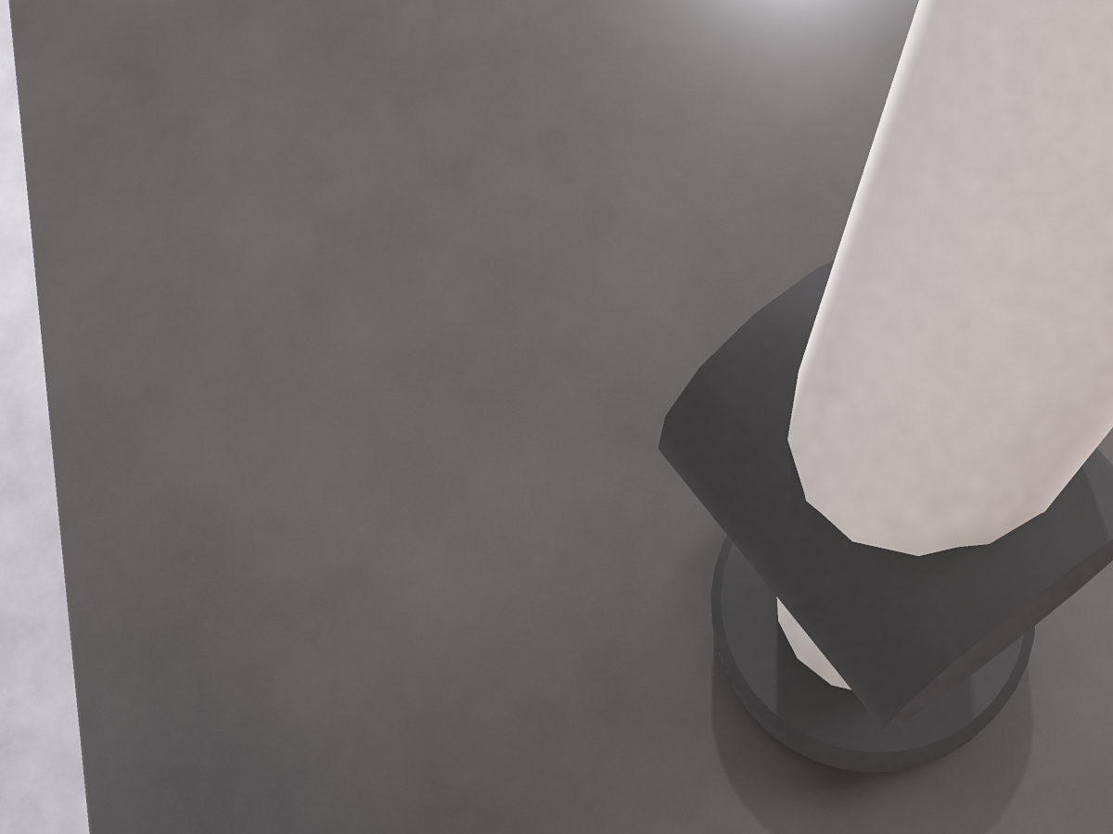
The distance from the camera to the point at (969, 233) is 24.4 centimetres.
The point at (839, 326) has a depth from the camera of 30.8 centimetres.
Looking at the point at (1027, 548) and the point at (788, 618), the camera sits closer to the point at (1027, 548).
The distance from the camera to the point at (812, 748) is 53.0 centimetres.
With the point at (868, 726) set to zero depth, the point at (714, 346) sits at 9.5 centimetres.
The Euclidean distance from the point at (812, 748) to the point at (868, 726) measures 2.2 centimetres.
